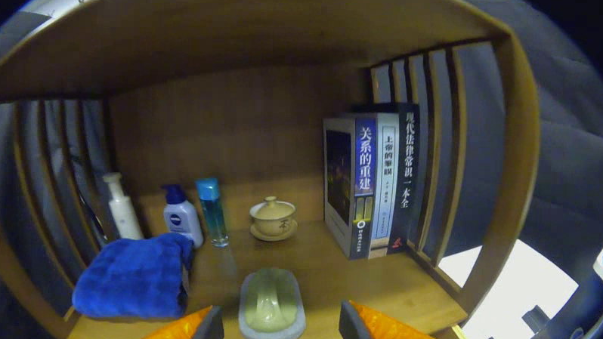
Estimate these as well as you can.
Prompt: How far away from the viewer does the blue-capped white bottle seen at (182, 217) sit?
1: 11 inches
2: 16 inches
Response: 2: 16 inches

Prompt: Is the spot at pixel (103, 98) or is the folded blue towel seen at (134, 279) the farther one from the camera?
1: the spot at pixel (103, 98)
2: the folded blue towel seen at (134, 279)
Response: 1: the spot at pixel (103, 98)

Prompt: Estimate how far the white pump bottle seen at (121, 206) lies from the blue-capped white bottle seen at (182, 217) in the physical scene.
1: 5 inches
2: 3 inches
Response: 1: 5 inches

Prompt: Please estimate how far the folded blue towel seen at (134, 279) lies from the saucer seen at (280, 237).
1: 28 inches
2: 11 inches
3: 6 inches
4: 17 inches
Response: 2: 11 inches

Prompt: Camera-to-wooden countertop seen at (317, 263) range?
1: 4 inches
2: 26 inches
3: 7 inches
4: 14 inches
Response: 4: 14 inches

Prompt: What distance is the grey-white dish seen at (273, 338) from the camera at?
1: 4 inches
2: 7 inches
3: 1 inch
4: 2 inches
Response: 2: 7 inches

Prompt: Determine whether the white pump bottle seen at (121, 206) is located at a distance greater than 10 inches from the camera.
1: No
2: Yes
Response: 2: Yes

